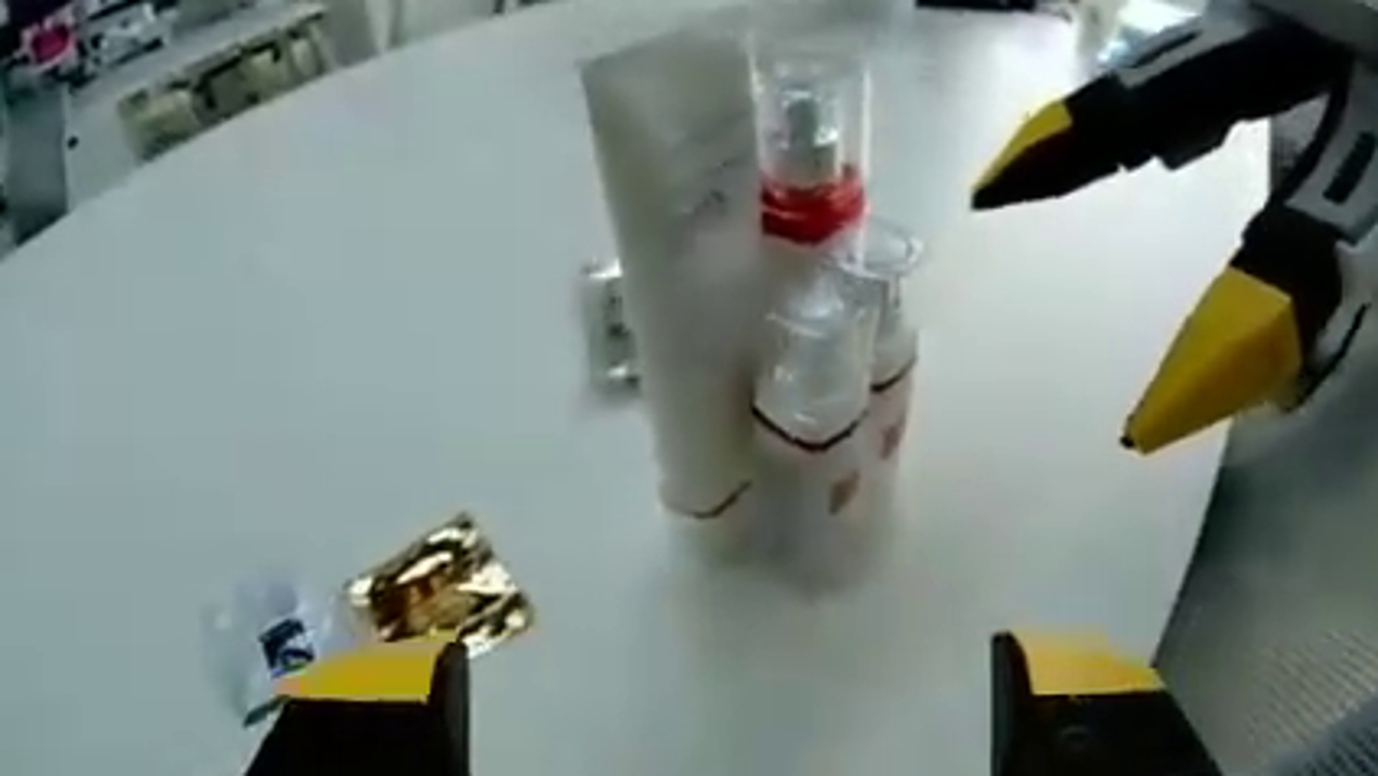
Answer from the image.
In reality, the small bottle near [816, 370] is 3.0 centimetres wide.
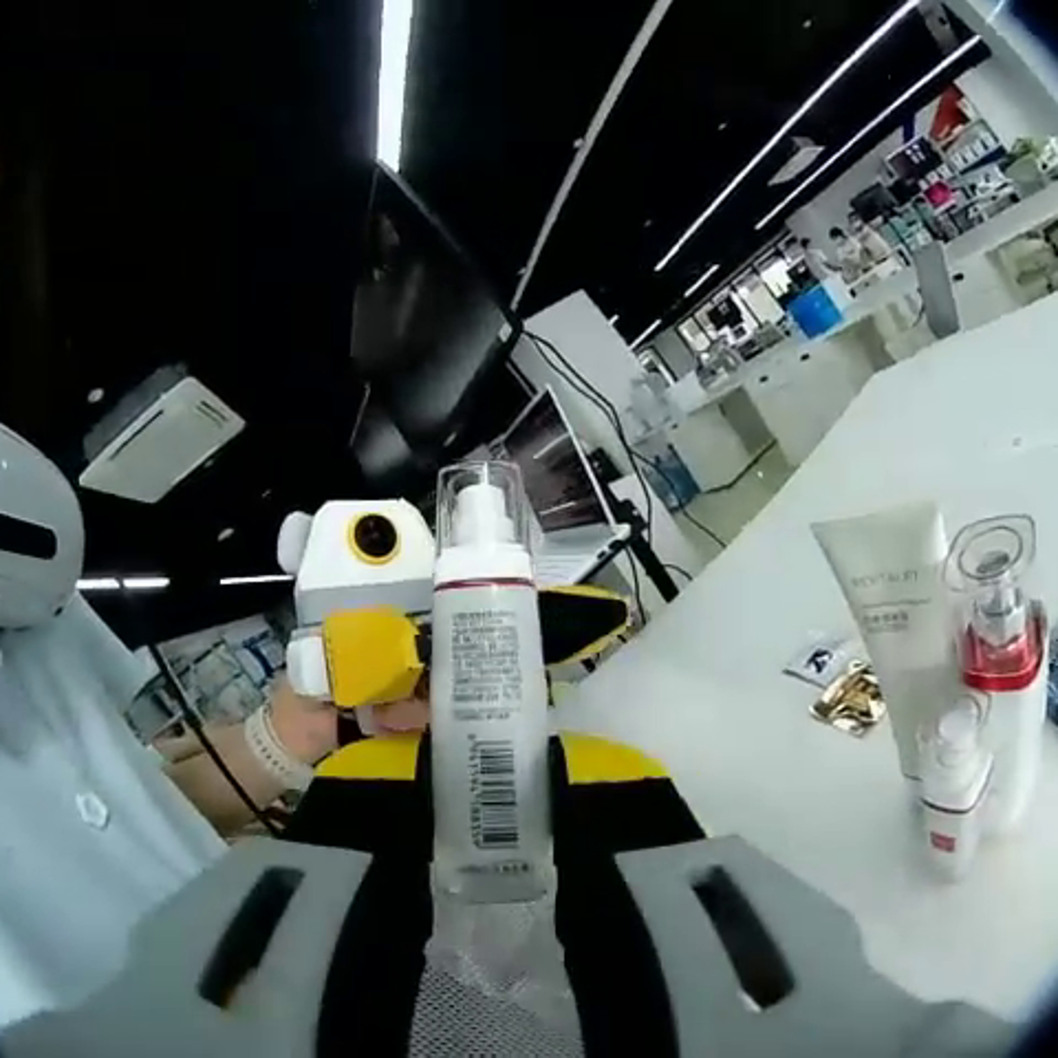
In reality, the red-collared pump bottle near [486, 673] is 2.8 centimetres wide.
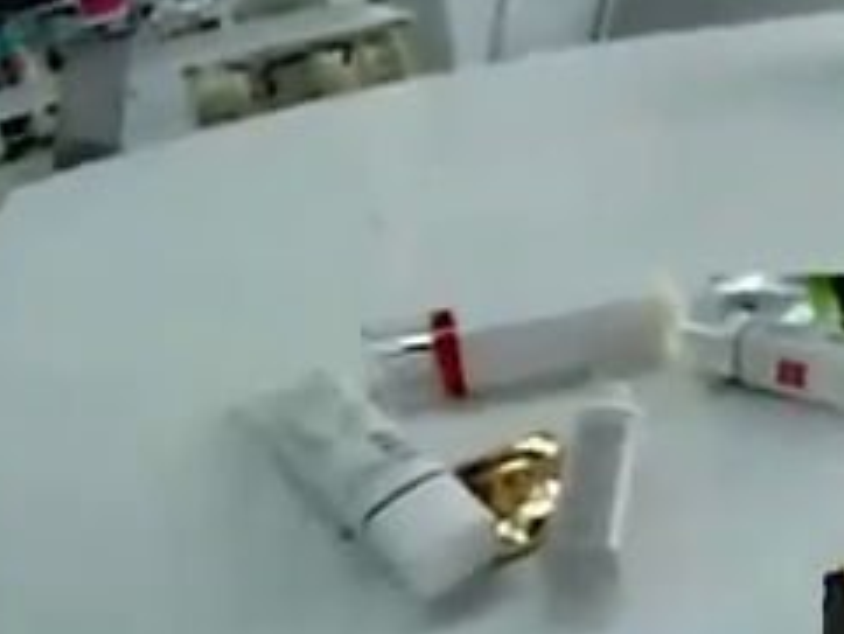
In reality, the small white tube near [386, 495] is 4.6 centimetres wide.
